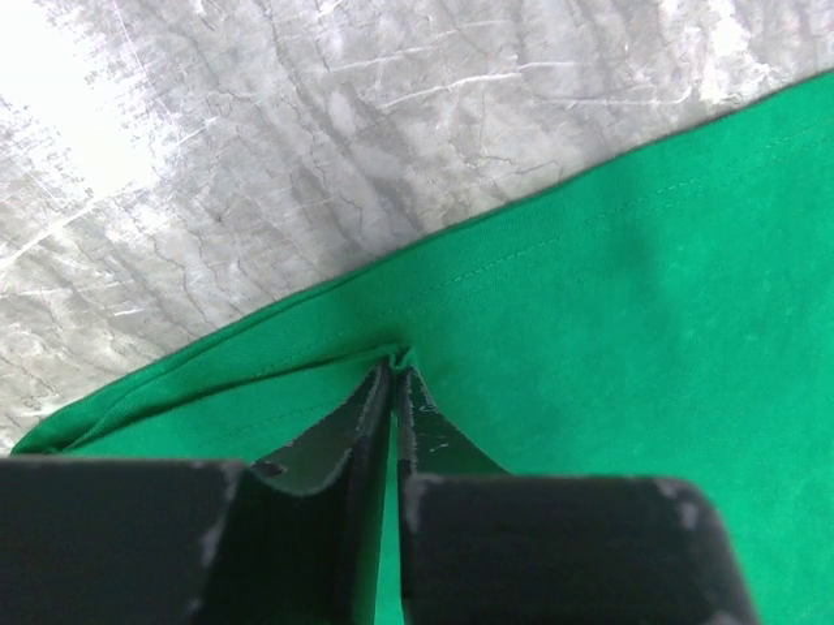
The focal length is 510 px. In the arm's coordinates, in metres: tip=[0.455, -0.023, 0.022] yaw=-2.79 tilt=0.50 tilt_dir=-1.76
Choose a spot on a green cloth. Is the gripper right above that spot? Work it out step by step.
Green cloth: at (630, 319)
Where the gripper would land: (390, 365)
Error right in the image: about 0.080 m
Error up in the image: about 0.008 m
Image right, in the arm's axes = (cos(yaw), sin(yaw)) = (cos(-2.79), sin(-2.79)) = (-0.939, -0.344)
Image up, in the arm's axes = (-sin(yaw), cos(yaw)) = (0.344, -0.939)
Move = error right * image right + error up * image up = 0.080 * (-0.939, -0.344) + 0.008 * (0.344, -0.939) = (-0.072, -0.035) m
Goal = tip + move = (0.455, -0.023) + (-0.072, -0.035) = (0.383, -0.058) m
Length of the move = sqrt((-0.072)^2 + (-0.035)^2) = 0.080 m
Lined up (within 0.02 m)? 0.080 >= 0.02, so no
